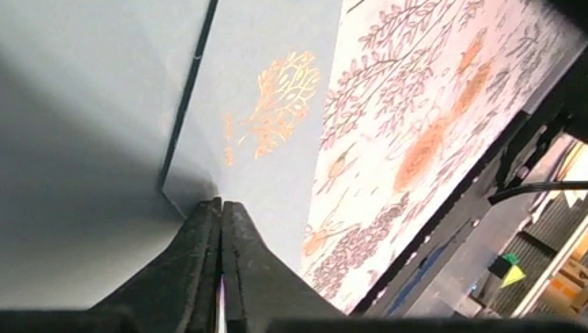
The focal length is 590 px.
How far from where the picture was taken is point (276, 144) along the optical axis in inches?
6.32

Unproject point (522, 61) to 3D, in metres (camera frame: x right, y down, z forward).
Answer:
(0.125, -0.058, 0.337)

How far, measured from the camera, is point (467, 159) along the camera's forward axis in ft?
1.241

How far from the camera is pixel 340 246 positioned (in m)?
0.267

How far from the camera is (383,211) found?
290 millimetres

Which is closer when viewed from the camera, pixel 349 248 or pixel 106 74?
pixel 106 74

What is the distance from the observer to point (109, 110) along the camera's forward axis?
0.103 metres

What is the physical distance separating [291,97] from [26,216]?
2.98 inches

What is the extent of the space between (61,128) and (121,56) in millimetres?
16

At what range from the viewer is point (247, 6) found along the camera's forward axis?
0.117m

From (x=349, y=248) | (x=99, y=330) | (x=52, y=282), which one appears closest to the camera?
(x=99, y=330)

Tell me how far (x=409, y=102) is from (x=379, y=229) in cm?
9.3

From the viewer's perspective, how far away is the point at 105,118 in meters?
0.104

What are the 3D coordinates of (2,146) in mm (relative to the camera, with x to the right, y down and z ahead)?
(-47, -3, 88)

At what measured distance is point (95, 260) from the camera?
0.409 feet

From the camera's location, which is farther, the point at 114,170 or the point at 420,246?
the point at 420,246

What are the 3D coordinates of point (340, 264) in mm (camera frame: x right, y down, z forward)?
(21, 46, 284)

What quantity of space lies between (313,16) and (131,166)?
0.186 ft

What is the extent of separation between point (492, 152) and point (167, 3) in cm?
36.3

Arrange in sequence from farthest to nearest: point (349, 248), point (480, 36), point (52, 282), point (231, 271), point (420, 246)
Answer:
point (420, 246) → point (349, 248) → point (480, 36) → point (52, 282) → point (231, 271)

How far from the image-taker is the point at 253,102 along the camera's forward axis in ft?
0.457

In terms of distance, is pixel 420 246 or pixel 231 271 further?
pixel 420 246

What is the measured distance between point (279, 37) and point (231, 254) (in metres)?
0.054
